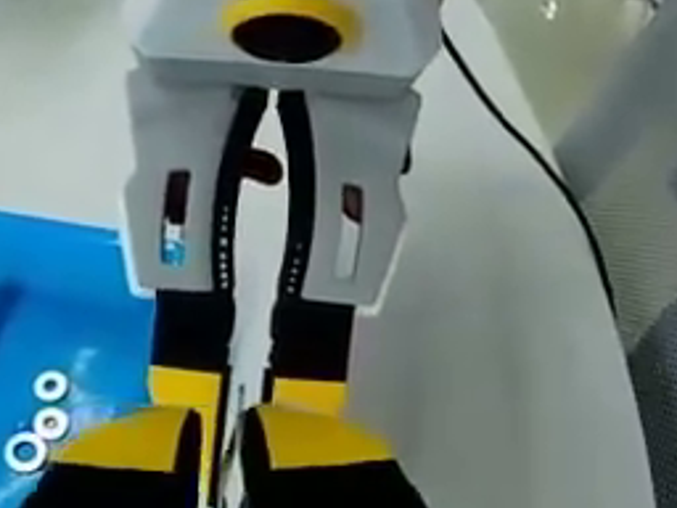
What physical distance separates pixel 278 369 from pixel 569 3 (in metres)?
3.560

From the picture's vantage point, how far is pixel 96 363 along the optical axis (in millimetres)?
242

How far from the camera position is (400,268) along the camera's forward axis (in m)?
0.313

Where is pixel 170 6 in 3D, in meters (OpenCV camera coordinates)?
(-0.032, -0.049, 0.099)

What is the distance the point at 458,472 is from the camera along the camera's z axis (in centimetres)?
23.3

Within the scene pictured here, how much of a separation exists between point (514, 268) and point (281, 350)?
207mm

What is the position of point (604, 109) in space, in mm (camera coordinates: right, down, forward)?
(204, -97, 378)

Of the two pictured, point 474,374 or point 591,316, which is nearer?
point 474,374

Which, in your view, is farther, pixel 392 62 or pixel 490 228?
pixel 490 228

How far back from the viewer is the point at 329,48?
0.111m

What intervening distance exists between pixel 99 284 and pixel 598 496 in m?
0.260

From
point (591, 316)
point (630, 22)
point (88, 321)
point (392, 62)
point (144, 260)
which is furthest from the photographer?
point (630, 22)

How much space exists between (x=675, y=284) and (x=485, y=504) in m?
0.214

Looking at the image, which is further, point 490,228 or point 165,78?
point 490,228

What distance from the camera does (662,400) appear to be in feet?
1.001

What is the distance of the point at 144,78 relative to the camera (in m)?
0.143

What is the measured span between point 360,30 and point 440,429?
0.192 metres

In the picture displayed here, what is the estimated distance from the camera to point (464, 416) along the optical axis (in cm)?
25.2

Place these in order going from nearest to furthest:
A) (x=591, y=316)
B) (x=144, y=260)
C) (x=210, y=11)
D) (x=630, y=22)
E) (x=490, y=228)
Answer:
(x=210, y=11)
(x=144, y=260)
(x=591, y=316)
(x=490, y=228)
(x=630, y=22)

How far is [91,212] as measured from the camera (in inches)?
12.29

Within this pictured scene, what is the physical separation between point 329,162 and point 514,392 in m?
0.171

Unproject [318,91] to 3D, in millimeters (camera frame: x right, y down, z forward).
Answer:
(-5, -44, 148)

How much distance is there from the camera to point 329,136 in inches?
6.04
